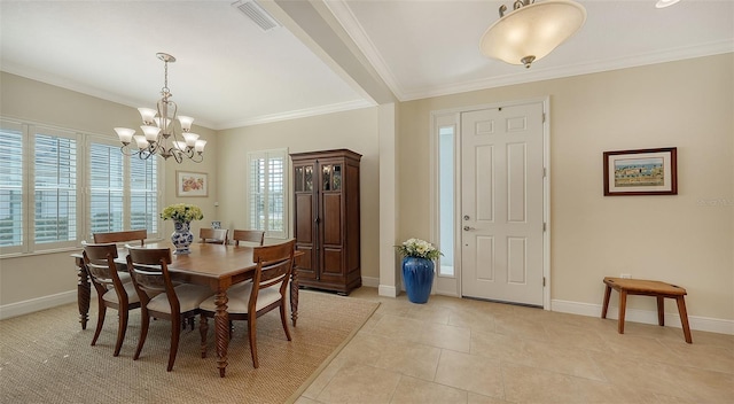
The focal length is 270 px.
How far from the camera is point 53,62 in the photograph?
2.85 metres

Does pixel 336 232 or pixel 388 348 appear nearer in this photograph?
pixel 388 348

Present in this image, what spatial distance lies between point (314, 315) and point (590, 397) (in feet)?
7.60

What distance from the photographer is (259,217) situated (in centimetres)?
471

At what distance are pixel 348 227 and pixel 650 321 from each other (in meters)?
3.33

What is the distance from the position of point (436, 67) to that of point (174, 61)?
9.01 feet

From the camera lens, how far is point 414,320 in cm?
281

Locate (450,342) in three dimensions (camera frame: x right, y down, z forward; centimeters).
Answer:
(73, 123, 238)

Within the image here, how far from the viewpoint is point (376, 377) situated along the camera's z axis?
6.32 feet

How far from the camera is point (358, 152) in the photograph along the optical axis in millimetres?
4055

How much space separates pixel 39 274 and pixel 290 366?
11.0 feet

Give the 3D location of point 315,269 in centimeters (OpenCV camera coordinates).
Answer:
(-70, 93, 376)

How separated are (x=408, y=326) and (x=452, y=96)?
2.72m

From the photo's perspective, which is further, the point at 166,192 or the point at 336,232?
the point at 166,192

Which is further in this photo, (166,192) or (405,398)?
(166,192)

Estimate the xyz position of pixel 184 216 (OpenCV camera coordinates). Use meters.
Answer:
(-1.78, 0.14, 2.65)

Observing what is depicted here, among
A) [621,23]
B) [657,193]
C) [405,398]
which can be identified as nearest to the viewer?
[405,398]

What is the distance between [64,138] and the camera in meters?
3.28

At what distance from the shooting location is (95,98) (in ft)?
11.7

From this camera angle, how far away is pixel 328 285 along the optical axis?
3.67 m

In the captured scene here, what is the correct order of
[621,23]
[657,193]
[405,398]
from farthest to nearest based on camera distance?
[657,193] > [621,23] > [405,398]

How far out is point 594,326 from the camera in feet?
8.70

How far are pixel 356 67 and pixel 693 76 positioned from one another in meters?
3.18
